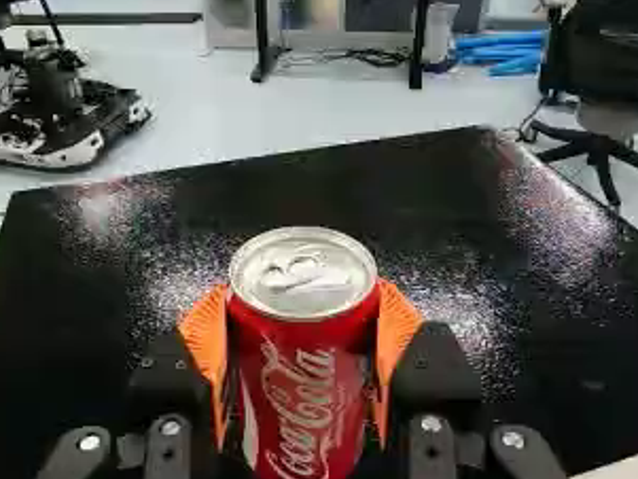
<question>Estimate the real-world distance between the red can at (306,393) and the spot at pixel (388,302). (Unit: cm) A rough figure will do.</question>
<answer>4</answer>
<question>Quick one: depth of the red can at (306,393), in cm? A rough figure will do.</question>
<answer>19</answer>
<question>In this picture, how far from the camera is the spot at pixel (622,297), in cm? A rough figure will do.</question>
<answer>33</answer>
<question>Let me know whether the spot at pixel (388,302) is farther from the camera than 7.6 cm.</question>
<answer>Yes.</answer>
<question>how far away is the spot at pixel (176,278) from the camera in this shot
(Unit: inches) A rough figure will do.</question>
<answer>13</answer>
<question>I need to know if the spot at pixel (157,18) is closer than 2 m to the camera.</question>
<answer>No.</answer>
